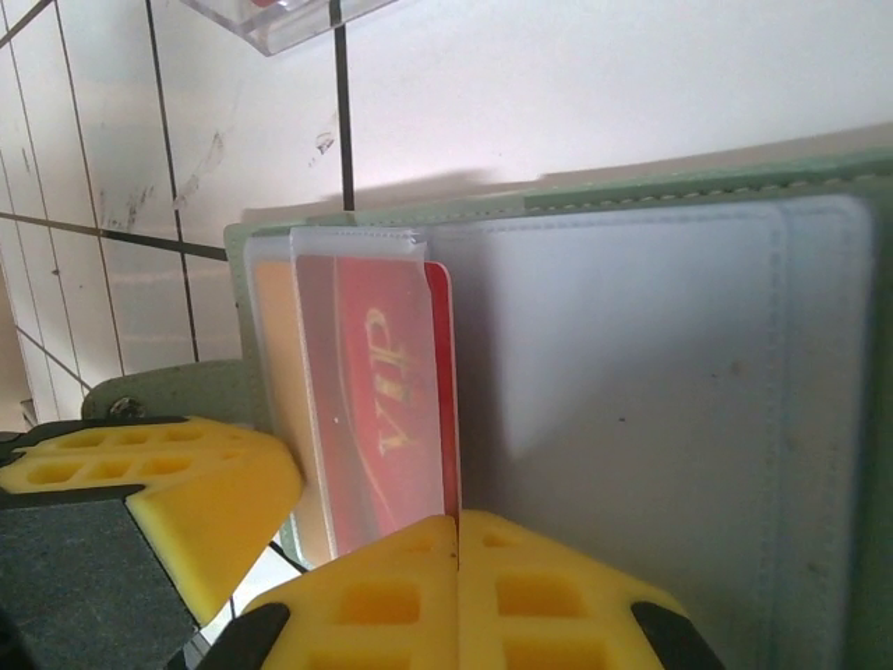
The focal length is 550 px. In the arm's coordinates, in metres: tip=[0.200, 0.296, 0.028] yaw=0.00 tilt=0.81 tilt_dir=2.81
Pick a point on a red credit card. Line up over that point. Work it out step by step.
Red credit card: pixel (377, 317)
Spot straight below the gripper: (522, 505)
Error right in the picture: about -0.020 m
Error up in the picture: about 0.036 m
Picture right, in the arm's axes = (cos(yaw), sin(yaw)) = (cos(0.00), sin(0.00)) = (1.000, 0.000)
Picture up, in the arm's axes = (-sin(yaw), cos(yaw)) = (0.000, 1.000)
Move = error right * picture right + error up * picture up = -0.020 * (1.000, 0.000) + 0.036 * (0.000, 1.000) = (-0.020, 0.036) m
New position = tip + move = (0.200, 0.296) + (-0.020, 0.036) = (0.180, 0.332) m
Length of the move = sqrt((-0.020)^2 + 0.036^2) = 0.041 m
Already lined up (within 0.02 m)? 0.041 >= 0.02, so no
